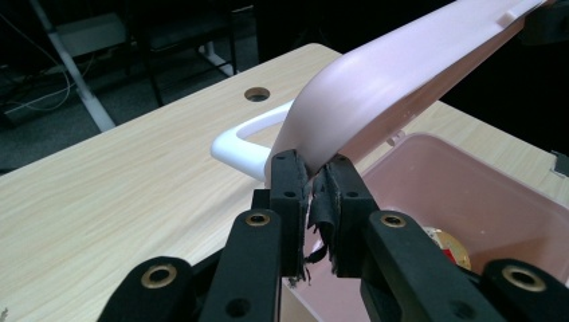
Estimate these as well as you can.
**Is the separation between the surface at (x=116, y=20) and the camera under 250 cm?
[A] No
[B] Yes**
B

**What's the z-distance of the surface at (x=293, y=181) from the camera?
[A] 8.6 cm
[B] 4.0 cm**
A

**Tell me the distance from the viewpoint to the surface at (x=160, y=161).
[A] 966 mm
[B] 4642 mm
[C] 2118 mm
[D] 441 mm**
D

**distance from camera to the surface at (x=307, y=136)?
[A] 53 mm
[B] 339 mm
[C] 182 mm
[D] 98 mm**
D

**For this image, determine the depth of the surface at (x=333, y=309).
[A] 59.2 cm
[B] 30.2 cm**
B

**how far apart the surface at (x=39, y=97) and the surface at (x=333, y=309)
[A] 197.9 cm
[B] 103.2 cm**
A

